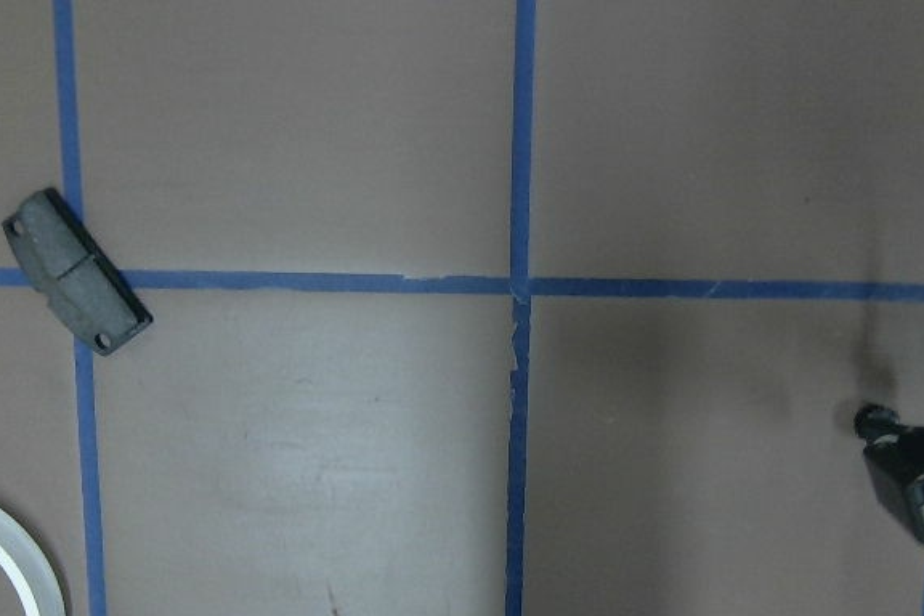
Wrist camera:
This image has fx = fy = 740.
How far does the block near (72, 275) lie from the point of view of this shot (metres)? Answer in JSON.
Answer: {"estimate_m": 0.393}
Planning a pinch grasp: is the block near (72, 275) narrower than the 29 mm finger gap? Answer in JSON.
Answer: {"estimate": false}
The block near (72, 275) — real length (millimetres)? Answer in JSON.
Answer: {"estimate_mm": 88}
